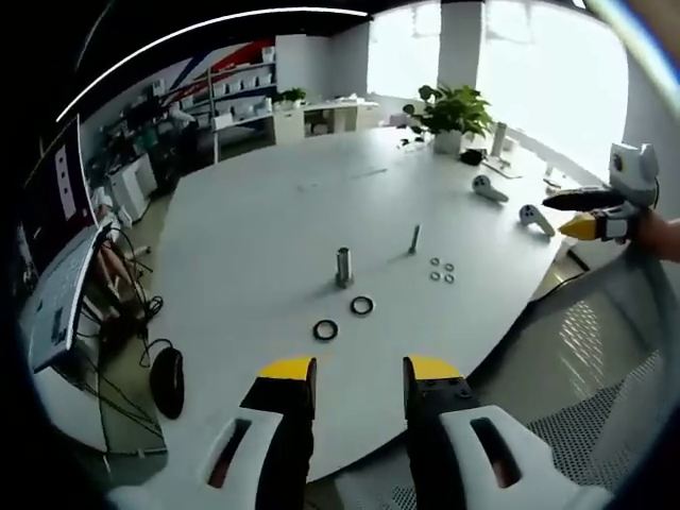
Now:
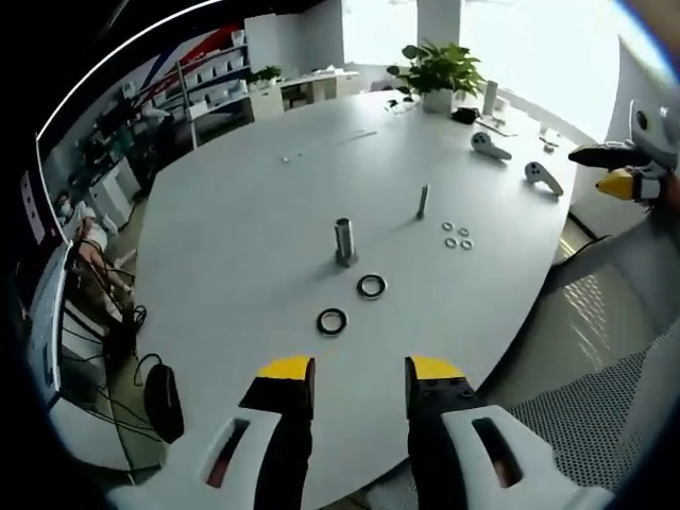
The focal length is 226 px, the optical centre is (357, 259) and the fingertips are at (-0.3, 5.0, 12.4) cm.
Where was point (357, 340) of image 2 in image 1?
[347, 347]
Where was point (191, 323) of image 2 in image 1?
[203, 320]
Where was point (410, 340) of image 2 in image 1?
[394, 351]
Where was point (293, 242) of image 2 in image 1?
[300, 263]
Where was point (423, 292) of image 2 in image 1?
[405, 315]
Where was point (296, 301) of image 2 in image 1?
[296, 313]
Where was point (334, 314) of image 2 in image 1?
[328, 324]
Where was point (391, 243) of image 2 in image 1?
[384, 272]
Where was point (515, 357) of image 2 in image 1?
[481, 383]
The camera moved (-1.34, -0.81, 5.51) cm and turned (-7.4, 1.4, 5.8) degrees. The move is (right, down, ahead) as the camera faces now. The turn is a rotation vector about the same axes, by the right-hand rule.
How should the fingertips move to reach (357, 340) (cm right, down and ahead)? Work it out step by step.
Match in image 1: (347, 347)
Lens distortion: too large to triangulate
Depth ≈ 22.8 cm
Right of the camera ≈ 0.0 cm
Down from the camera ≈ 8.6 cm
From the fingertips = (right, down, depth) − fingertips = (0.0, 8.6, 22.8) − (-0.3, 5.0, 12.4) = (0.3, 3.6, 10.4) cm
Would the fingertips close on that exact spot? no
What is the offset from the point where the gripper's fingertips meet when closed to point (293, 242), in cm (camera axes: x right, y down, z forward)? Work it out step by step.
Match in image 1: (300, 263)
Lens distortion: small
Without the rotation = (300, 263) rotated by (7.4, -1.4, -5.8) degrees = (293, 240)
Disparity in y = 240 − 242 = -2 px, too small to triangulate
Depth ≈ 31.9 cm
Right of the camera ≈ -9.3 cm
Down from the camera ≈ -2.4 cm
From the fingertips = (right, down, depth) − fingertips = (-9.3, -2.4, 31.9) − (-0.3, 5.0, 12.4) = (-9.0, -7.4, 19.5) cm
Would the fingertips close on that exact spot? no
